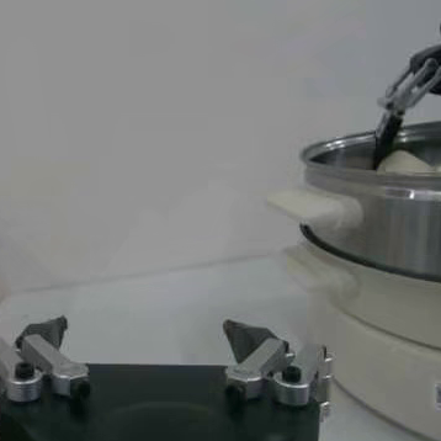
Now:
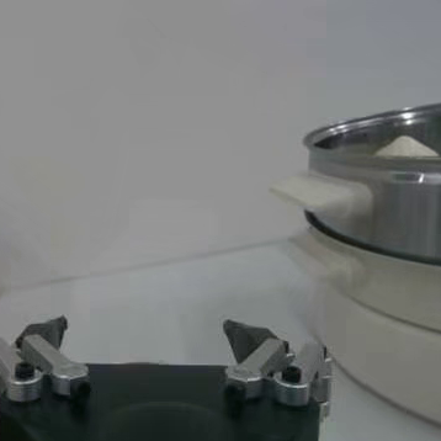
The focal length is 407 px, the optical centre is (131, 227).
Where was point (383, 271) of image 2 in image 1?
[374, 285]
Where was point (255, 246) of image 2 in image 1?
[254, 258]
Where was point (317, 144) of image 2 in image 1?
[313, 159]
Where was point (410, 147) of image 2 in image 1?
[406, 163]
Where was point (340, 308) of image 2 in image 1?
[333, 320]
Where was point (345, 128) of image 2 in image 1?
[342, 144]
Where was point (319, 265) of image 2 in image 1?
[313, 277]
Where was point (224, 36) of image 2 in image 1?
[228, 51]
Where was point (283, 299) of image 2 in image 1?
[280, 311]
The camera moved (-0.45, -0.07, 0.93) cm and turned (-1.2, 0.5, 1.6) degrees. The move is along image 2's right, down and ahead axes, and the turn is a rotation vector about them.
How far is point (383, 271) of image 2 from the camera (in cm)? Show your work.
In image 1: (374, 285)
Lens distortion: small
Without the rotation = (374, 285) rotated by (1.2, -0.5, -1.6) degrees = (370, 269)
Parallax in x = 370 - 383 = -13 px
Pixels from centre = 370 - 131 = 239 px
Depth = (focal length * move right - pixels from centre * move ahead) / parallax = (407 * (-0.45) - 239 * 0.93) / (-13) = (-183.15 - 222.27) / (-13) = -405.42 / (-13) = 31.2 cm
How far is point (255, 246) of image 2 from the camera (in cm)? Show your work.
In image 1: (254, 258)
Lens distortion: small
Without the rotation = (254, 258) rotated by (1.2, -0.5, -1.6) degrees = (251, 246)
Parallax in x = 251 - 255 = -4 px, too small to triangulate
Depth by eye ~ 69.1 cm
